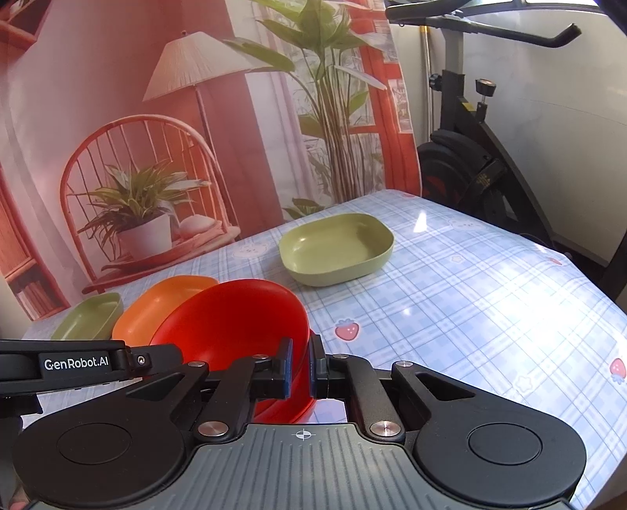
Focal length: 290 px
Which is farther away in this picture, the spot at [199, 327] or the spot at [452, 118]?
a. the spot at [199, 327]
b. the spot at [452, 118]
b
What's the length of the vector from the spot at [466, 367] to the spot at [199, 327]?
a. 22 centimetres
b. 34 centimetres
a
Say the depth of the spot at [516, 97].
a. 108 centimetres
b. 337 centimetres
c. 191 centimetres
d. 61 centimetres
d
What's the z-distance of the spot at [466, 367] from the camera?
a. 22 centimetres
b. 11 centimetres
a
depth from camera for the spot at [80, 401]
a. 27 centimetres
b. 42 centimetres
a
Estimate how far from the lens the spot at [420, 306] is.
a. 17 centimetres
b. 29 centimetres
b
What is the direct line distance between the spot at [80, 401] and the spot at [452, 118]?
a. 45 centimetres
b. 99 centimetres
b
